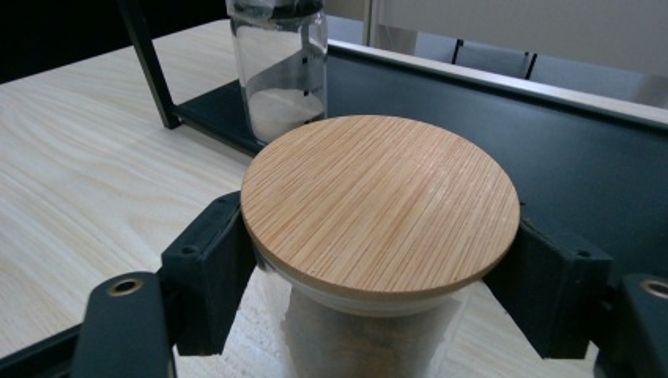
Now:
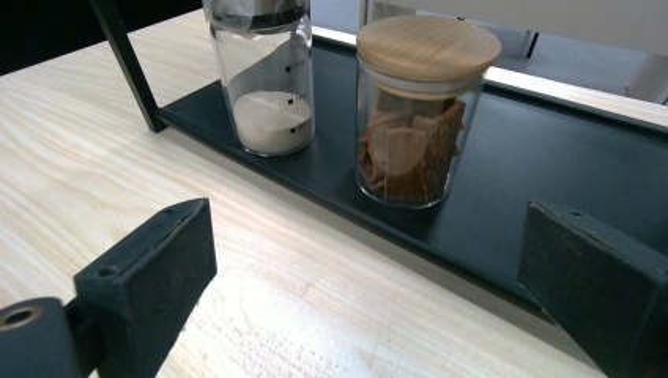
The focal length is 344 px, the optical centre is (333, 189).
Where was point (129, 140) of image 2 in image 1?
[145, 136]
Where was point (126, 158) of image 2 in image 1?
[142, 151]
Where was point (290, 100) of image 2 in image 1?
[305, 91]
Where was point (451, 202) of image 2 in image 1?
hidden
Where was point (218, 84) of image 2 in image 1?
[232, 84]
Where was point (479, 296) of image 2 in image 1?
hidden
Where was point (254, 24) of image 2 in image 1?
[275, 14]
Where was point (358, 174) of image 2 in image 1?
hidden
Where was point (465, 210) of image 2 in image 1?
hidden
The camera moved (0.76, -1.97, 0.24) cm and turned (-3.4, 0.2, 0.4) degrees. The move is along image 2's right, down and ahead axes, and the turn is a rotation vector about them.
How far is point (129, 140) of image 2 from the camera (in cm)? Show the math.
In image 1: (145, 136)
Lens distortion: small
Corrected for the turn = (145, 136) rotated by (3.4, -0.2, -0.4) degrees = (141, 116)
Shift in y = 116 - 140 = -24 px
Pixels from centre = 116 - 189 = -73 px
Depth = (focal length × move down - pixels from centre × move ahead) / shift = (344 × (-1.97) - (-73) × 0.24) / (-24) = (-677.68 - (-17.52)) / (-24) = -660.16 / (-24) = 27.5 cm
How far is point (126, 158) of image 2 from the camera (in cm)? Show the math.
In image 1: (142, 151)
Lens distortion: small
Corrected for the turn = (142, 151) rotated by (3.4, -0.2, -0.4) degrees = (139, 131)
Shift in y = 131 - 158 = -27 px
Pixels from centre = 131 - 189 = -58 px
Depth = (focal length × move down - pixels from centre × move ahead) / shift = (344 × (-1.97) - (-58) × 0.24) / (-27) = (-677.68 - (-13.92)) / (-27) = -663.76 / (-27) = 24.6 cm
